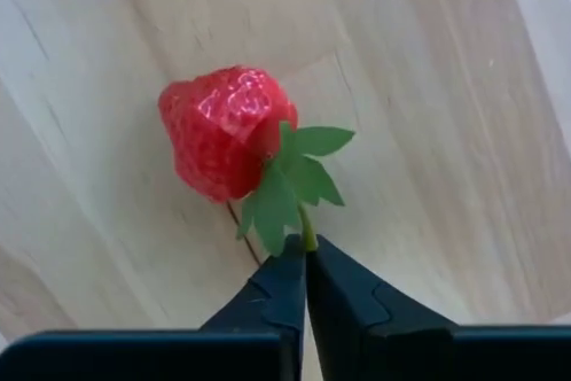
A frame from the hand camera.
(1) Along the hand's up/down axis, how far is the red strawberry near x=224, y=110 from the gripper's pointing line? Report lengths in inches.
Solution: 1.7 inches up
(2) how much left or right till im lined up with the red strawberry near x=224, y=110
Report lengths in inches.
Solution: 0.9 inches left
